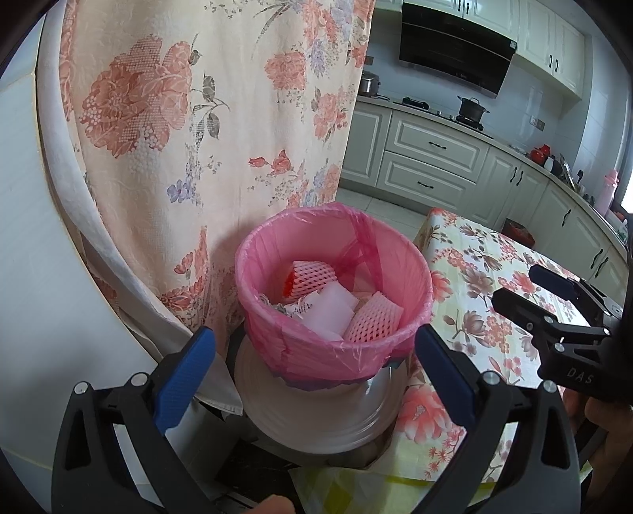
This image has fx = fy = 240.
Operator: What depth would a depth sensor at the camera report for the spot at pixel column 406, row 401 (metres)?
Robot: 0.24
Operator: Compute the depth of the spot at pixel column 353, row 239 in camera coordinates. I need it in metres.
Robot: 0.38
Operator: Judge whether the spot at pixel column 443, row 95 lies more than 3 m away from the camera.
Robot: No
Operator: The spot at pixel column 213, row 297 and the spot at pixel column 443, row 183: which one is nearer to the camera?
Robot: spot at pixel column 213, row 297
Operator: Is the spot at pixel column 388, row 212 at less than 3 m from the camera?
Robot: Yes
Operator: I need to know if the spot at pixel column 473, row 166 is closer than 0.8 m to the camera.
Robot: No
